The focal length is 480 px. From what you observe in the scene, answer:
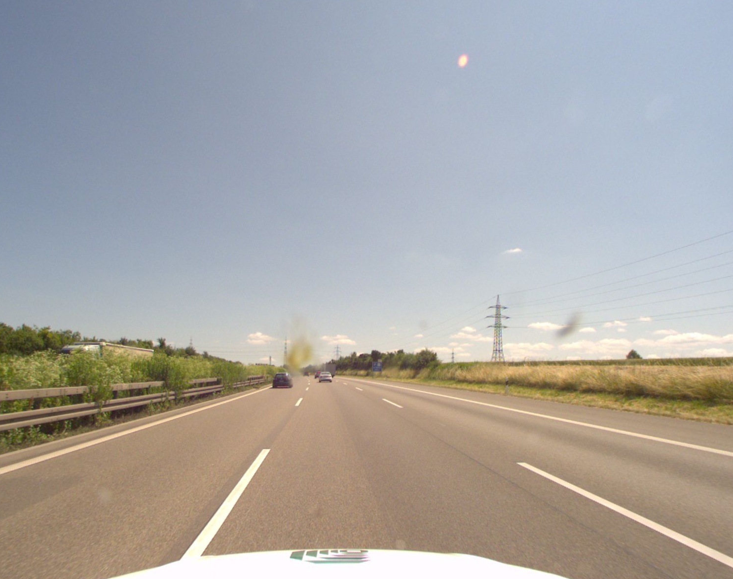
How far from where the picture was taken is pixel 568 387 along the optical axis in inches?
1108

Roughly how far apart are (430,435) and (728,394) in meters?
13.3

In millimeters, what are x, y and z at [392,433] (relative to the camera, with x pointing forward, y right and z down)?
(11235, 597, 3428)

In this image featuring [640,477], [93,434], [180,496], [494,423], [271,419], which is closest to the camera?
[180,496]

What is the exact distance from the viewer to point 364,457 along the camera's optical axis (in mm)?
7936

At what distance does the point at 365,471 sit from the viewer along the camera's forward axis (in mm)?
6766

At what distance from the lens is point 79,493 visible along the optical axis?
17.6ft

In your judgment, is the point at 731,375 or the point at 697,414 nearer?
the point at 697,414

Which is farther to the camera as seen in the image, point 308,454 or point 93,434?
point 93,434

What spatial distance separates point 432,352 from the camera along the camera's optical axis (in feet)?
242

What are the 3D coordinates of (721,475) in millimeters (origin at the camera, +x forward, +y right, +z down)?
(6815, 4896, 2578)

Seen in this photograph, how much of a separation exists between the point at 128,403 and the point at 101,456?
6.41m

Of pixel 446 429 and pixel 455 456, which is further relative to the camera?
pixel 446 429

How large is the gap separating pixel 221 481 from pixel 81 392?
7.41m

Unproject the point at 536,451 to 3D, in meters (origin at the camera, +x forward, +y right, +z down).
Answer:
(8.69, 3.06, 2.92)

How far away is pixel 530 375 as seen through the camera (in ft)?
110

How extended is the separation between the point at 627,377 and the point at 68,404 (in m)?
22.5

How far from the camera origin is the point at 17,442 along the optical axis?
327 inches

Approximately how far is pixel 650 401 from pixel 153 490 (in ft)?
67.0

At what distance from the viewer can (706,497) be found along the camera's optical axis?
5.60 metres

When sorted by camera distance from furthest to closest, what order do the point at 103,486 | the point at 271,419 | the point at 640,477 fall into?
the point at 271,419 → the point at 640,477 → the point at 103,486

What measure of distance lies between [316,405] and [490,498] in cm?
1576

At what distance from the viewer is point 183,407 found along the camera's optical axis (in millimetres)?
17797
